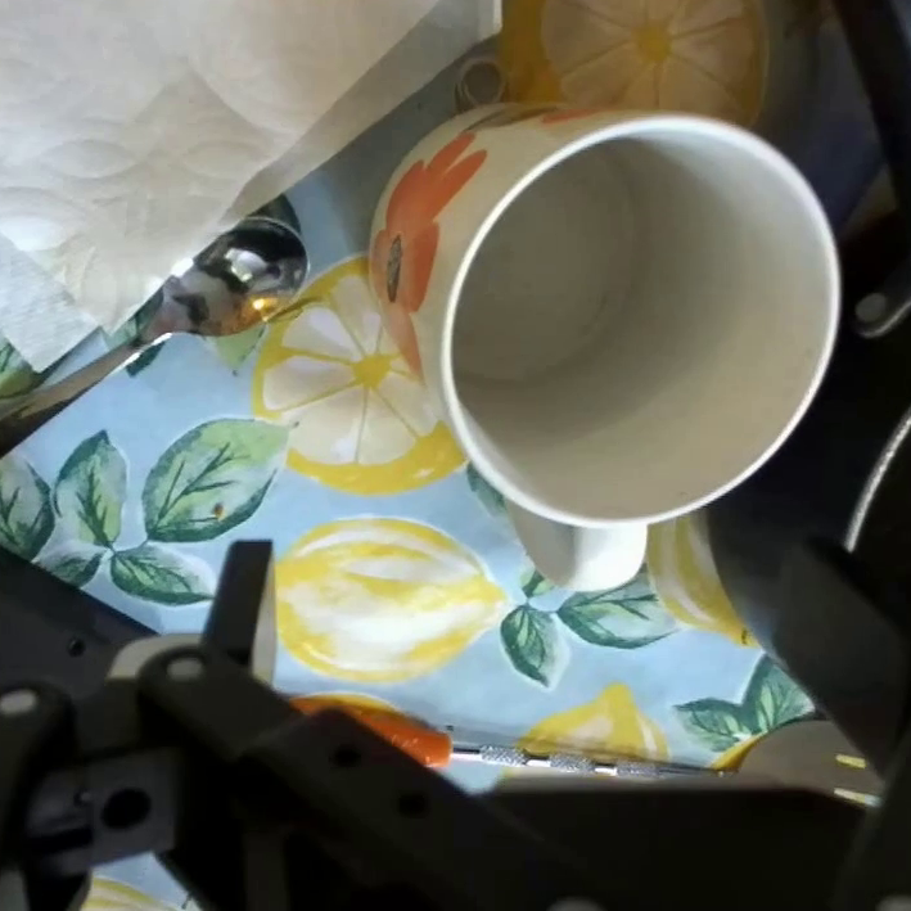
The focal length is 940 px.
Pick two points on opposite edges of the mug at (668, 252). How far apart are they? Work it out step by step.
True size ≈ 7.8 cm
Opposite edges: (439, 404), (795, 169)
Size in the image = √((795 − 439)² + (404 − 169)²) = 427 px
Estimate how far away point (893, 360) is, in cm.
22.8
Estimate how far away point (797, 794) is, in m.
0.095
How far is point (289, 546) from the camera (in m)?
0.302
